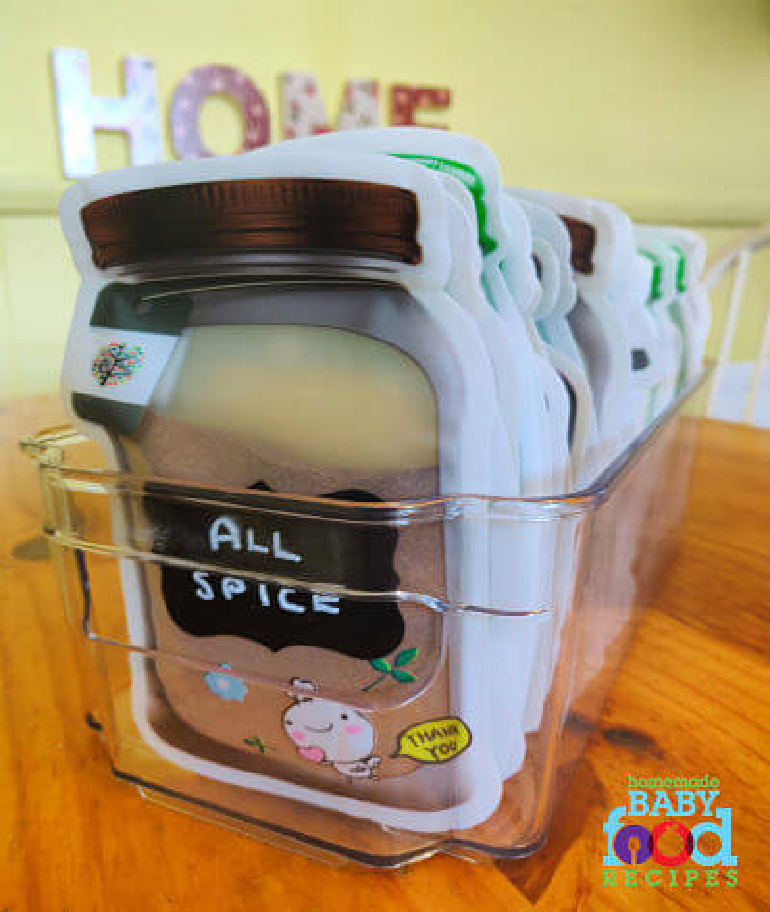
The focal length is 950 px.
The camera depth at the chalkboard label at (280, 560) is 28.9 centimeters.
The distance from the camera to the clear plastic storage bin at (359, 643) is 29.0 centimeters.
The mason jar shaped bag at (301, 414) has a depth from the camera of 28.8 centimeters.
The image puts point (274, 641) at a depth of 30.1 centimeters.
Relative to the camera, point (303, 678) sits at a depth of 30.1 centimeters.
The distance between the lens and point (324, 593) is 28.5 centimeters.
